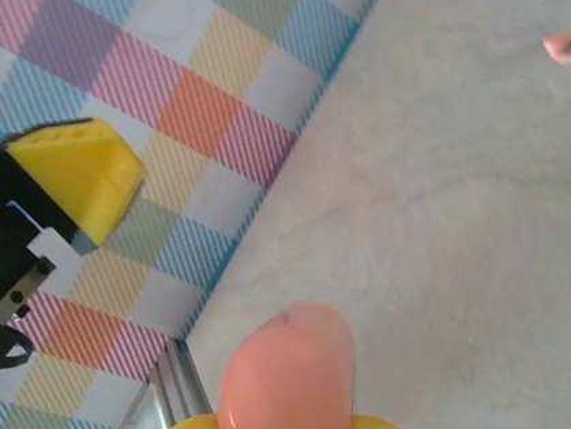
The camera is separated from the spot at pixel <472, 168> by 43 centimeters.
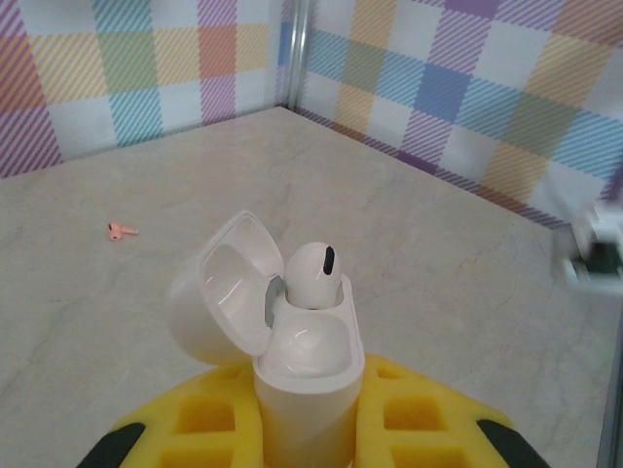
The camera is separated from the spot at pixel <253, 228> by 11 centimeters.
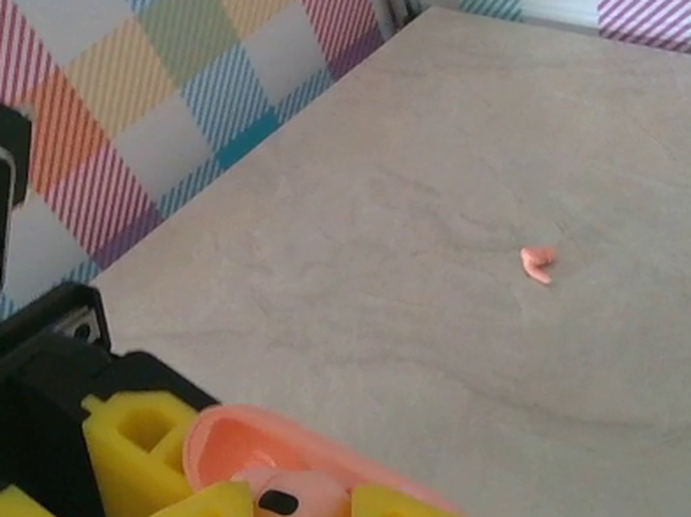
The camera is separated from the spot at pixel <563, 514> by 37 centimeters.
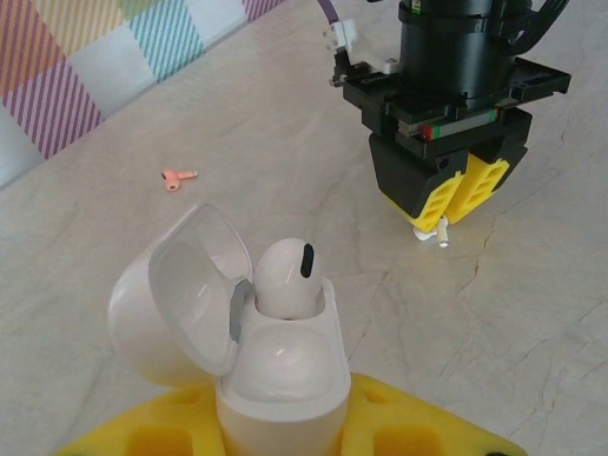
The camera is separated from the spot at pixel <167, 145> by 48 centimeters.
